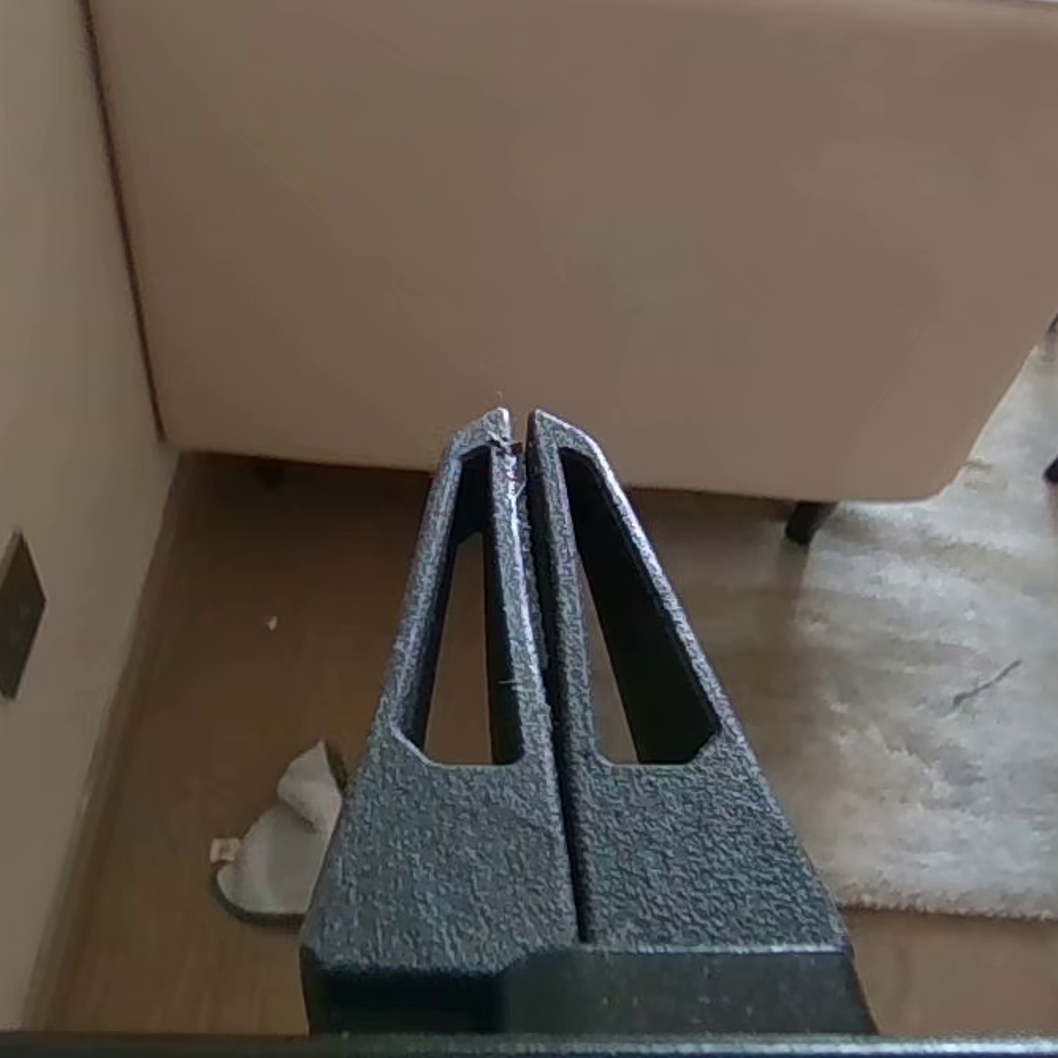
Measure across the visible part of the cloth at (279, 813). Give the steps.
Real span ~ 15.8 cm
Endpoints: (246, 917), (300, 752)
Span in the image = sqrt((300 - 246)**2 + (917 - 752)**2) = 174 px
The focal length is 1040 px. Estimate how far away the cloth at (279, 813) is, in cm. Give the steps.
Distance from the camera = focal length * real span / span in the image = 1040 * 15.8 / 174 = 94.4 cm
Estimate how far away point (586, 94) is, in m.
0.770
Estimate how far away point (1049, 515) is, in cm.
130.4
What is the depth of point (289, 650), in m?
1.103
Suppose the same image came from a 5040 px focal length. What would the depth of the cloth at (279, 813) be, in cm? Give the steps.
Distance from the camera = focal length * real span / span in the image = 5040 * 15.8 / 174 = 457.7 cm
